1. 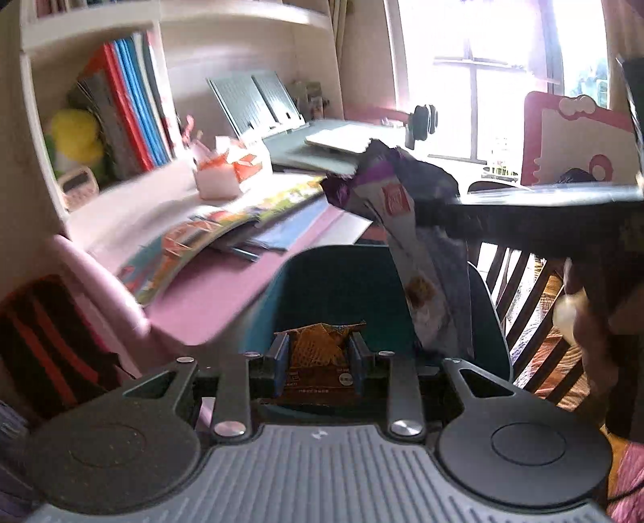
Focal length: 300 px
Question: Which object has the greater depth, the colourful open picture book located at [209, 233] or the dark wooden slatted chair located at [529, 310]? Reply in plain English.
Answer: The dark wooden slatted chair lies farther out.

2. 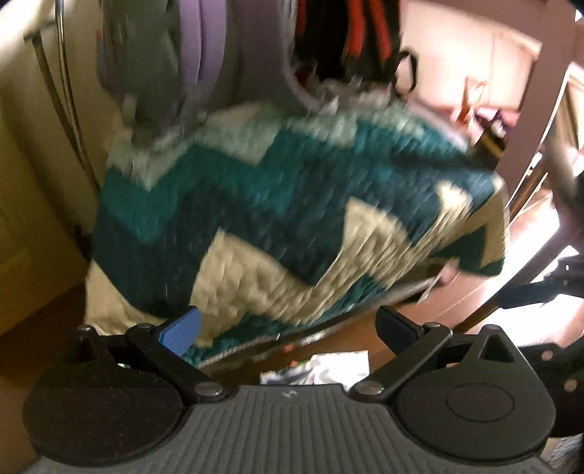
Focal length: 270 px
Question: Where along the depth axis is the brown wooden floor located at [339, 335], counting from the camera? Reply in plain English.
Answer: The camera is 0.590 m from the brown wooden floor located at [339, 335].

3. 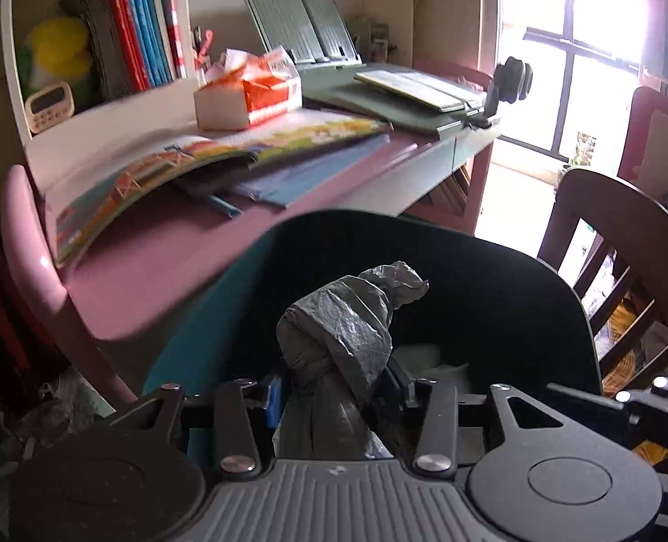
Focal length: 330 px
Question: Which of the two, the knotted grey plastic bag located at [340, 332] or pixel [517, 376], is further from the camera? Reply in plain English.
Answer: I'd go with pixel [517, 376].

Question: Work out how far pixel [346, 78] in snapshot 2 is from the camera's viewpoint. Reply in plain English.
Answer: Maybe 0.480 m.

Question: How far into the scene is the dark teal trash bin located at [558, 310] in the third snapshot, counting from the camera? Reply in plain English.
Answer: The depth is 0.190 m.

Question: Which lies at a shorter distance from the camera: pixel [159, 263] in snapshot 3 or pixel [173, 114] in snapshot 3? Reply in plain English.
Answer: Closer: pixel [159, 263] in snapshot 3

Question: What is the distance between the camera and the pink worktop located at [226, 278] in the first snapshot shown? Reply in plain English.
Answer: 0.327 m, roughly.

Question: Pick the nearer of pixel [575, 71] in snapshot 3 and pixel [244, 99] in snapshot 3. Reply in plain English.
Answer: It's pixel [244, 99] in snapshot 3.

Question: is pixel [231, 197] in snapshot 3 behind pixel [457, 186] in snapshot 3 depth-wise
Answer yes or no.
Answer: no

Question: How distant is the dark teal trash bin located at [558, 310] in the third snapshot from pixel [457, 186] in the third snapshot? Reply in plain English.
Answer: Estimated: 1.039 m.

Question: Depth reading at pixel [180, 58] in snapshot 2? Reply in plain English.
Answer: Its depth is about 0.240 m.

